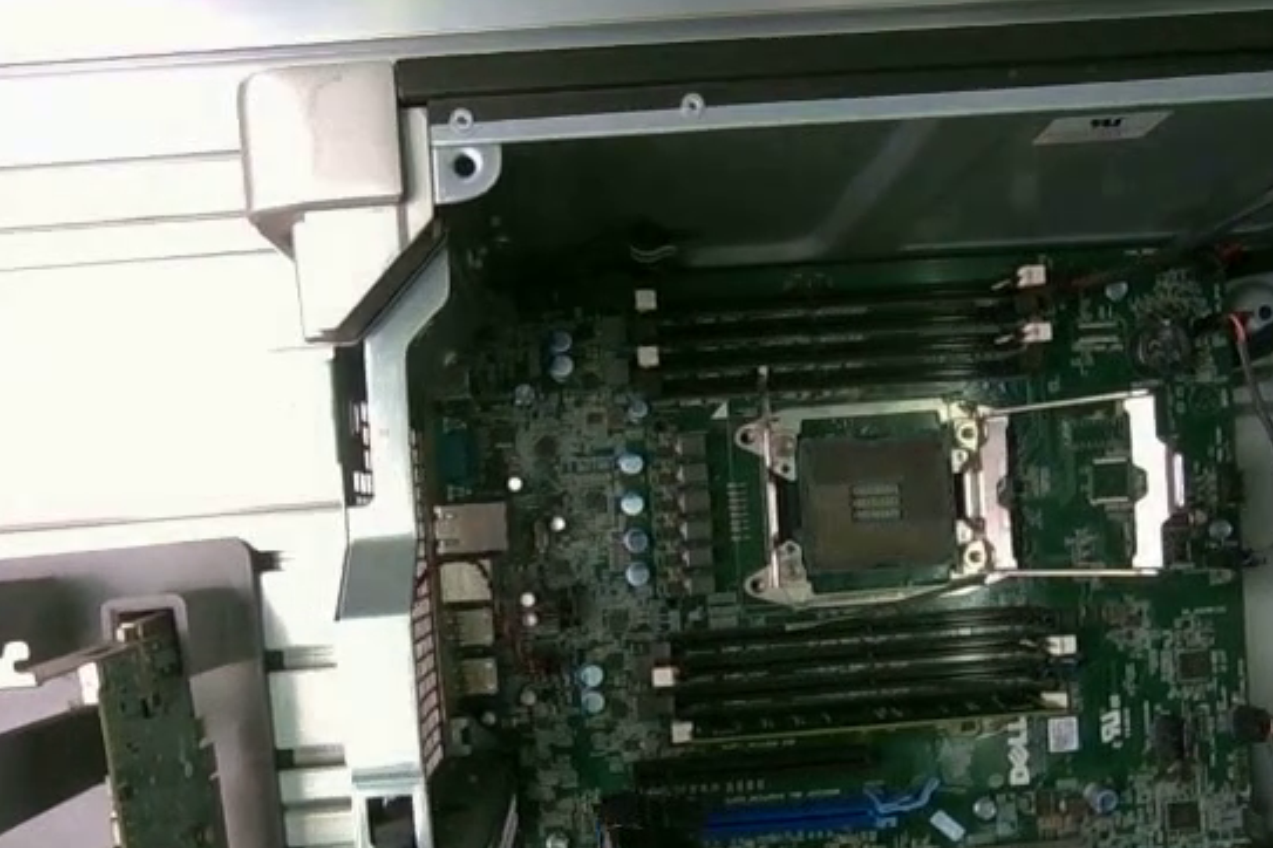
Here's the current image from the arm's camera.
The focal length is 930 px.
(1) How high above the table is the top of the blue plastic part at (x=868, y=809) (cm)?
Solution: 2.8
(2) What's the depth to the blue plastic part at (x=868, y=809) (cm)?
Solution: 34.8
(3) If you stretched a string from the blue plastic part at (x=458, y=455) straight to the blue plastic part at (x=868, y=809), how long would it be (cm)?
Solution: 20.3
